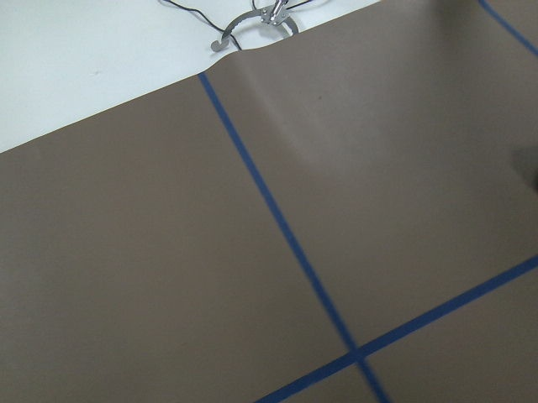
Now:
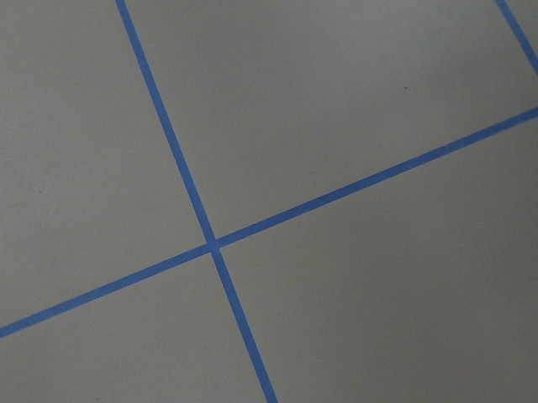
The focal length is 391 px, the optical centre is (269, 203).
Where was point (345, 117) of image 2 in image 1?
[109, 385]
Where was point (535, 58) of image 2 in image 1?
[325, 302]
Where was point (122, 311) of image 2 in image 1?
out of view
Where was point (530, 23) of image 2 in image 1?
[320, 260]
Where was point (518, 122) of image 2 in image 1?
[305, 386]
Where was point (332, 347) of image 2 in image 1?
out of view
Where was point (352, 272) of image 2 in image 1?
out of view
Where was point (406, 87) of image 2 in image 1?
[181, 344]
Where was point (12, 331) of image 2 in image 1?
out of view
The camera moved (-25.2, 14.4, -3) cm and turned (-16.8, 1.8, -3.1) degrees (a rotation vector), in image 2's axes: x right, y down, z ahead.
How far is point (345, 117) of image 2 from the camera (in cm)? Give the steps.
Match in image 1: (109, 385)
Lens distortion: small
Corrected for the turn = (109, 385) rotated by (16.8, -1.8, 3.1) degrees = (102, 252)
Disparity in x = 102 − 345 = -243 px
Pixels from centre = 102 − 269 = -167 px
Depth = (focal length × move right − pixels from centre × move ahead) ÷ disparity = (391 × (-25.2) − (-167) × (-3)) ÷ (-243) = (-9853.2 − 501) ÷ (-243) = -10354.2 ÷ (-243) = 42.6 cm
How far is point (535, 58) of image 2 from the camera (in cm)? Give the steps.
Match in image 1: (325, 302)
Lens distortion: small
Corrected for the turn = (325, 302) rotated by (16.8, -1.8, 3.1) degrees = (309, 188)
Disparity in x = 309 − 535 = -226 px
Pixels from centre = 309 − 269 = 40 px
Depth = (focal length × move right − pixels from centre × move ahead) ÷ disparity = (391 × (-25.2) − 40 × (-3)) ÷ (-226) = (-9853.2 − (-120)) ÷ (-226) = -9733.2 ÷ (-226) = 43.1 cm
